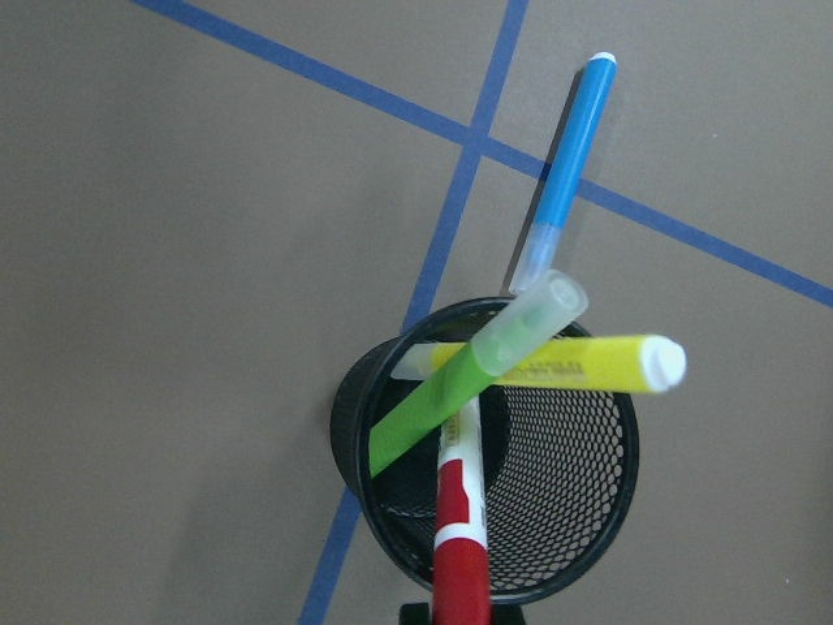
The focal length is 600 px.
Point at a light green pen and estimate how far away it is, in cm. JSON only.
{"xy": [551, 305], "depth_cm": 14.2}
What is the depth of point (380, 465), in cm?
21.6
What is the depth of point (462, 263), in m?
0.287
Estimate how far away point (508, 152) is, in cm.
29.9
